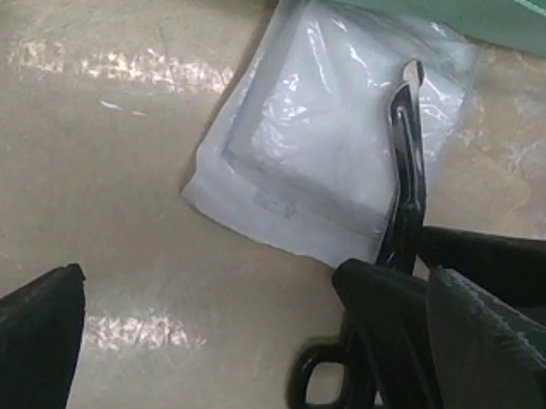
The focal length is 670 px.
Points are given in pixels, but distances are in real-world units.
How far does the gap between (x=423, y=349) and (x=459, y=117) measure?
10.4 cm

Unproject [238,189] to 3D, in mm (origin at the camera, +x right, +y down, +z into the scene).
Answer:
(-12, -6, 240)

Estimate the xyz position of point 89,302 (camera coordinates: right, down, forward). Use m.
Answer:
(-0.060, 0.032, 0.224)

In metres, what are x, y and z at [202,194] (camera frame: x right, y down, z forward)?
(-0.025, -0.004, 0.236)

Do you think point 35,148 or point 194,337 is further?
point 194,337

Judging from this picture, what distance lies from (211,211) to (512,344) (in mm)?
153

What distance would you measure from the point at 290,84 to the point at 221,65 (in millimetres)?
25

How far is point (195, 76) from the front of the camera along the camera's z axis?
23.1 centimetres

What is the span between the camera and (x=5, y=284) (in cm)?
21.2

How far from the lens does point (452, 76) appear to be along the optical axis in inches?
10.45

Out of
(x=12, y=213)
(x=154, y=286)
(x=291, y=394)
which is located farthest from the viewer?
(x=291, y=394)

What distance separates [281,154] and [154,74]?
51 millimetres

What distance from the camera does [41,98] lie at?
21.1cm

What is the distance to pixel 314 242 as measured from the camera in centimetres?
25.6

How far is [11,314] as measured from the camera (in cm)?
11.3

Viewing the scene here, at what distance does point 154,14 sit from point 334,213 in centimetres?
9.9

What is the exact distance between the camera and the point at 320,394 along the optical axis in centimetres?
26.4

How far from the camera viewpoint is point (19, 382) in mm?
113

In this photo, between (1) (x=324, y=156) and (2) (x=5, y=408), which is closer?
(2) (x=5, y=408)

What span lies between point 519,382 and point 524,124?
0.750 ft

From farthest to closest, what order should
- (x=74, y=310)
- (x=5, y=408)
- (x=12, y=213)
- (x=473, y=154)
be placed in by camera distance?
(x=473, y=154)
(x=12, y=213)
(x=74, y=310)
(x=5, y=408)

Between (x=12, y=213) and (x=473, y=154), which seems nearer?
(x=12, y=213)

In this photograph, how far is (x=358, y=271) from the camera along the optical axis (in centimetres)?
23.6
